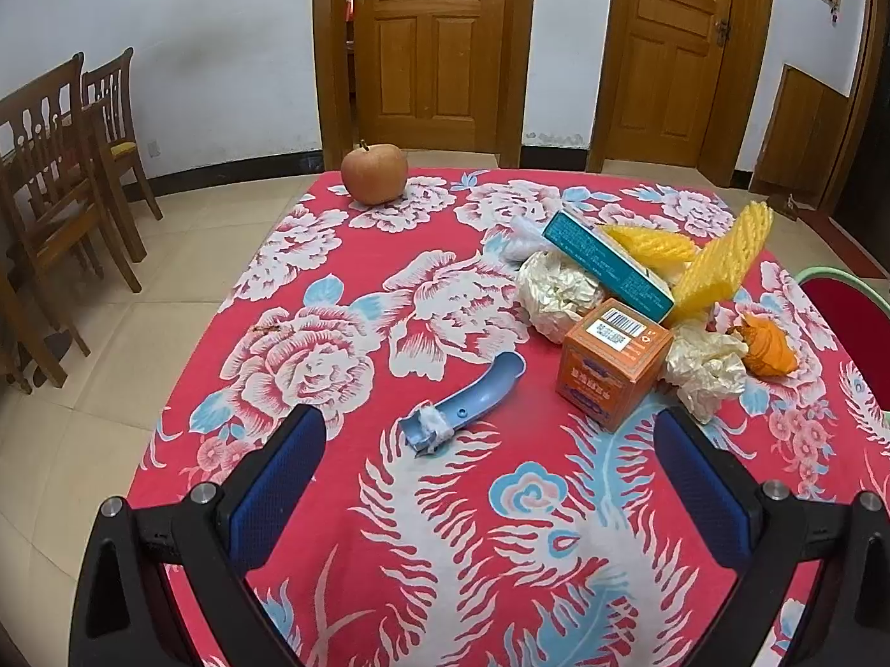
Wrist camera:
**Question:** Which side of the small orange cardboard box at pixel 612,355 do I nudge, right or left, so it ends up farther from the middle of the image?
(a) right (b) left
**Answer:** (b) left

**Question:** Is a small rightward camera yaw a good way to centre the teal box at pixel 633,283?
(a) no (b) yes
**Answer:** (b) yes

